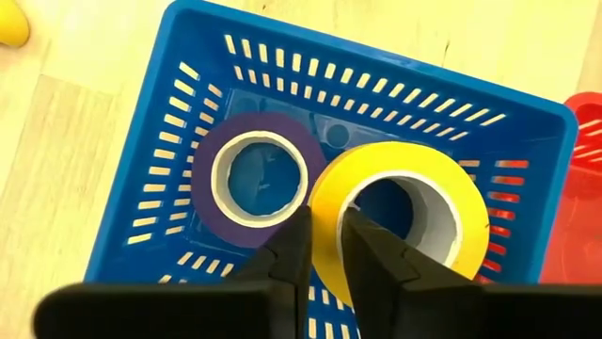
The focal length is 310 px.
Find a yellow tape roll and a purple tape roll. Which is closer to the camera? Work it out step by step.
Yellow tape roll: pixel (448, 234), depth ~ 11.2 cm
Purple tape roll: pixel (245, 230), depth ~ 13.5 cm
Compare the depths: 11.2 < 13.5
Closer: yellow tape roll
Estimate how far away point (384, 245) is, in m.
0.076
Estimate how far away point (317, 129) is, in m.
0.161
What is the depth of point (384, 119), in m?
0.151
